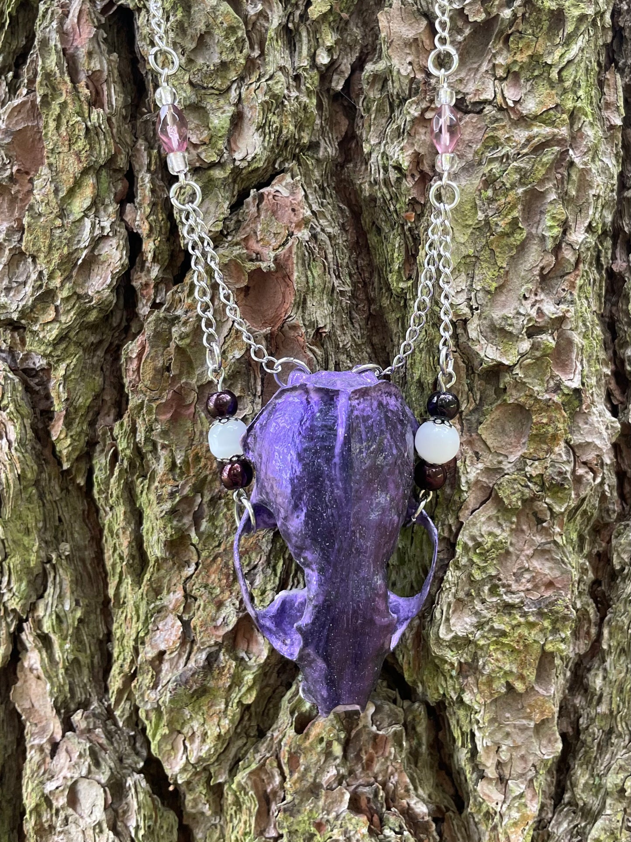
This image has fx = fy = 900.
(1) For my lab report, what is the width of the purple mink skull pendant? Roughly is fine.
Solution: 4 centimetres
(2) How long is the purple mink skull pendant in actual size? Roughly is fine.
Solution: 6 centimetres
